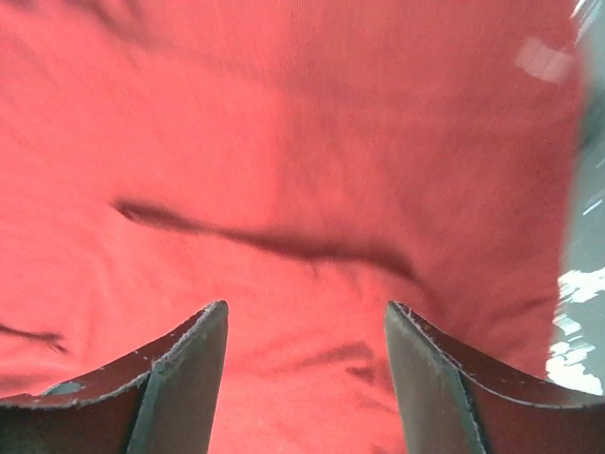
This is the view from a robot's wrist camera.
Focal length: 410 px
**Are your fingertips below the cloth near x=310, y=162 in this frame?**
Yes

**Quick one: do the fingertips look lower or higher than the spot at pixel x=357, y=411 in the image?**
Higher

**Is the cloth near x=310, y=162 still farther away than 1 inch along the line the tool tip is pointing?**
Yes

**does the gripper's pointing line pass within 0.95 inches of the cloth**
Yes

